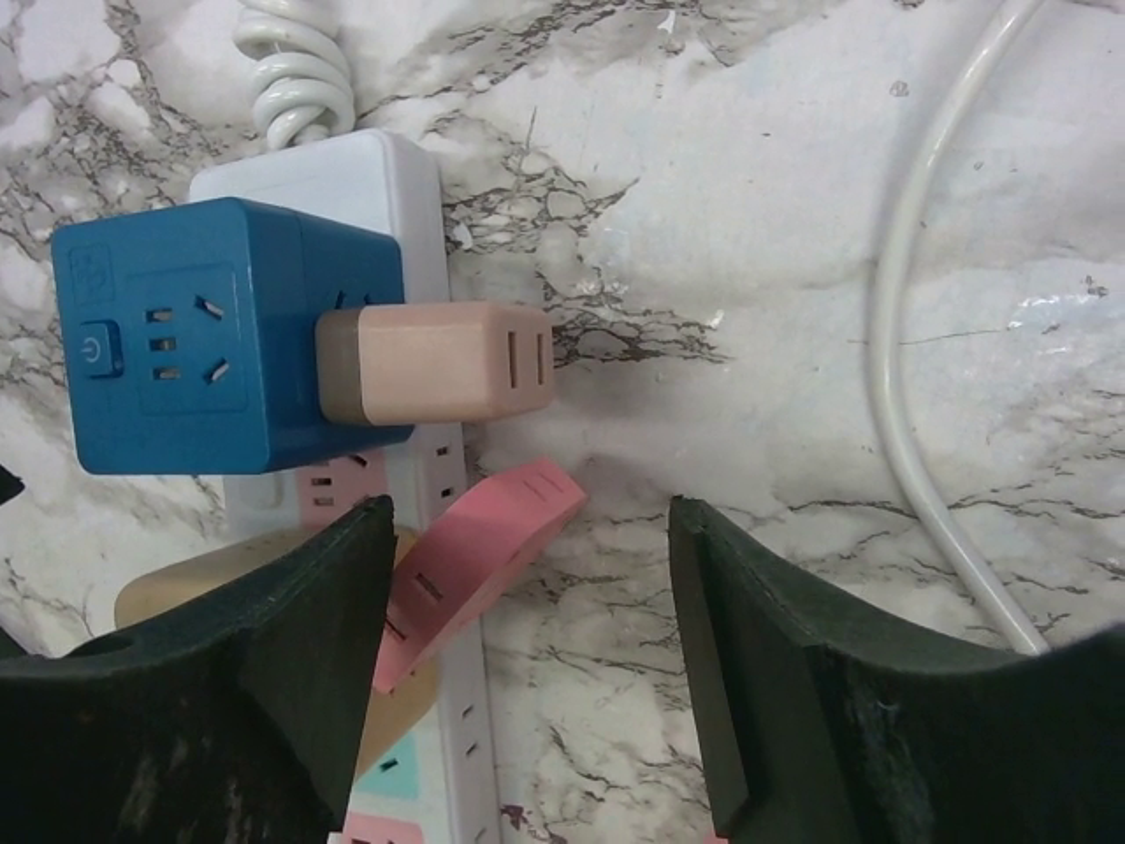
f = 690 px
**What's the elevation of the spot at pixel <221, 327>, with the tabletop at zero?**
Around 8.9 centimeters.

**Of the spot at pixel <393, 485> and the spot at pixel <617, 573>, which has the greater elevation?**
The spot at pixel <393, 485>.

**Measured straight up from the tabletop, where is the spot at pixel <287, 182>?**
Around 3.1 centimeters.

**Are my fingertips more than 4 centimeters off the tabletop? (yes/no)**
Yes.

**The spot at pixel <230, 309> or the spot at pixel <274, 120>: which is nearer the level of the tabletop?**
The spot at pixel <274, 120>.

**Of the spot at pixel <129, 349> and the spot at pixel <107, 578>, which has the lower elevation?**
The spot at pixel <107, 578>.

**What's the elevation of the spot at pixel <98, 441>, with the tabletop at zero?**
Around 9.0 centimeters.

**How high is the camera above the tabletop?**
Around 20.2 centimeters.

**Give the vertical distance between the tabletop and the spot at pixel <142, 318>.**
Around 9.0 centimeters.

